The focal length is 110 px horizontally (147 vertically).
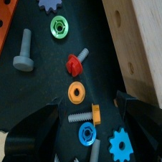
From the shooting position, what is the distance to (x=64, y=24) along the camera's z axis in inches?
7.86

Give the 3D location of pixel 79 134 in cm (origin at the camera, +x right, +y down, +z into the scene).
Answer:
(-0.2, 6.6, 18.4)

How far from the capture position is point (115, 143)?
0.191 meters

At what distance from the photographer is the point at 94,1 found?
219 mm

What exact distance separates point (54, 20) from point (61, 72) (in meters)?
0.068

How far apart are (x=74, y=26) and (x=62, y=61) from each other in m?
0.054

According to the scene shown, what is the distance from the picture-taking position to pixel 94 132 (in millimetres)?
186

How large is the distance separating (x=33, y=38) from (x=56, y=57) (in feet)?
0.154

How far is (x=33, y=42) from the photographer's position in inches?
7.94

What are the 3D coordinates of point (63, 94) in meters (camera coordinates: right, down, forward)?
(-0.030, 0.018, 0.197)

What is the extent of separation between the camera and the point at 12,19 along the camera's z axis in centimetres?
20.2

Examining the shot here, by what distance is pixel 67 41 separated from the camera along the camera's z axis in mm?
207

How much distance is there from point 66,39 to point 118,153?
17.9 centimetres

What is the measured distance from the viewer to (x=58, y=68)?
200 millimetres

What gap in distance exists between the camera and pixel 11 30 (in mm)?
201

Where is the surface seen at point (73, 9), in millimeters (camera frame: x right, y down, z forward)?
(-14, -100, 213)

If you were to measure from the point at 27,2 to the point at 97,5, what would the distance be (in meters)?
0.128

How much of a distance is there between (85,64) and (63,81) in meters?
0.045
